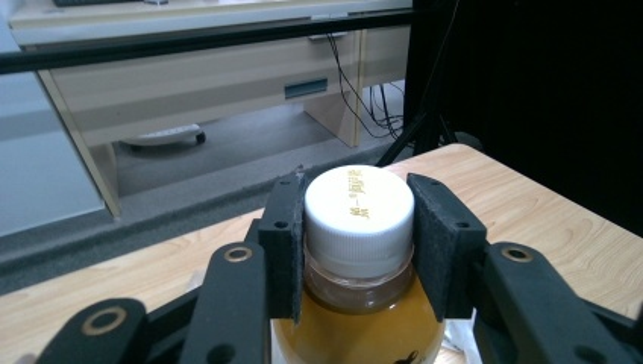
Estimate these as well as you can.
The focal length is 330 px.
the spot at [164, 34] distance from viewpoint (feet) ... 3.3
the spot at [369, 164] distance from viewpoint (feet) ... 5.5
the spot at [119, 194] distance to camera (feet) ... 4.8
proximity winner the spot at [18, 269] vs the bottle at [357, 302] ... bottle at [357, 302]
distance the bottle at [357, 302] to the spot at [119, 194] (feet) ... 5.5
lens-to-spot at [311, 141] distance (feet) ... 6.1
